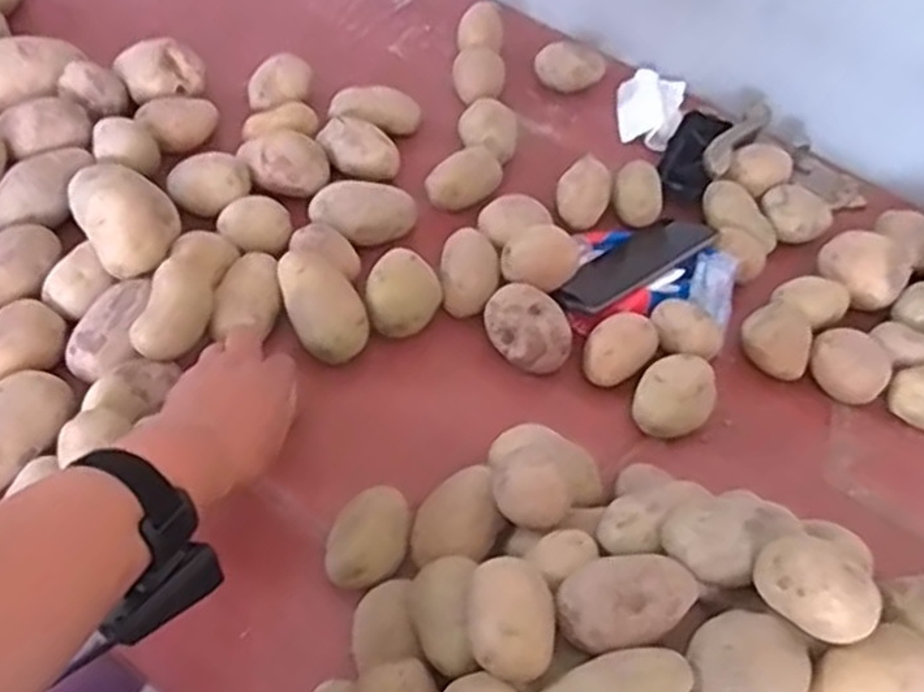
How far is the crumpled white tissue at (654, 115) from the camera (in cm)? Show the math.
Edge pixels: (650, 68), (651, 150)
Real size ≈ 8.2 cm
Apparent size = sqrt((651 - 650)^2 + (150 - 68)^2) = 82 px
Focal length ≈ 860 px
Distance from the camera = focal length * real size / apparent size = 860 * 8.2 / 82 = 86.0 cm
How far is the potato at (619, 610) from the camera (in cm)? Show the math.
Edge pixels: (556, 612), (700, 587)
Real size ≈ 8.4 cm
Apparent size = sqrt((700 - 556)^2 + (612 - 587)^2) = 146 px
Distance from the camera = focal length * real size / apparent size = 860 * 8.4 / 146 = 49.5 cm
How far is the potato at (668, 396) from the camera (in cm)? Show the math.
Edge pixels: (632, 398), (717, 397)
Real size ≈ 6.6 cm
Apparent size = sqrt((717 - 632)^2 + (398 - 397)^2) = 85 px
Distance from the camera = focal length * real size / apparent size = 860 * 6.6 / 85 = 66.8 cm
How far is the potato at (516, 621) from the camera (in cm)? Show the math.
Edge pixels: (512, 557), (512, 684)
Real size ≈ 7.3 cm
Apparent size = 684 - 557 = 127 px
Distance from the camera = focal length * real size / apparent size = 860 * 7.3 / 127 = 49.4 cm
